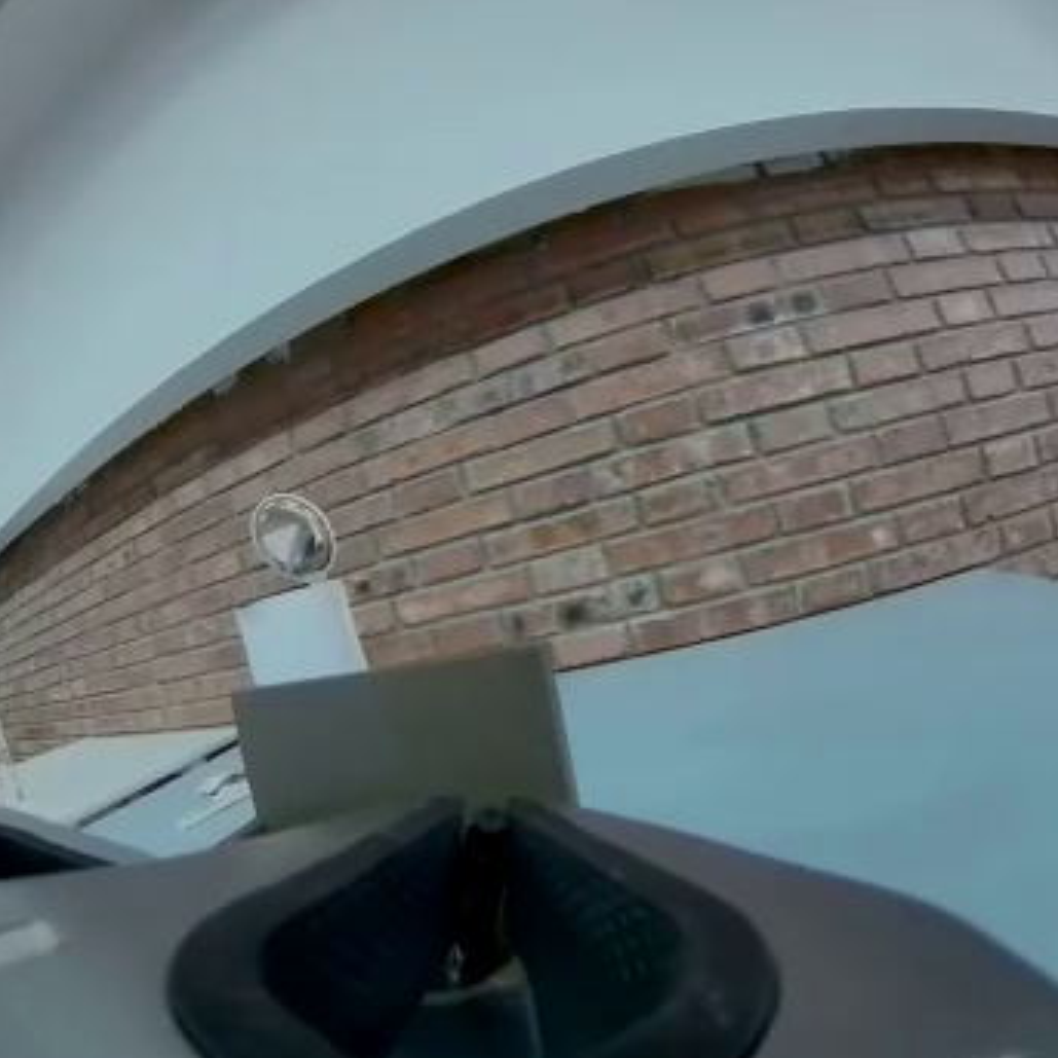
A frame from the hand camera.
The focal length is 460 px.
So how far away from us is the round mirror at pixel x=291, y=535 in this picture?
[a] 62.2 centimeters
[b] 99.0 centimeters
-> a
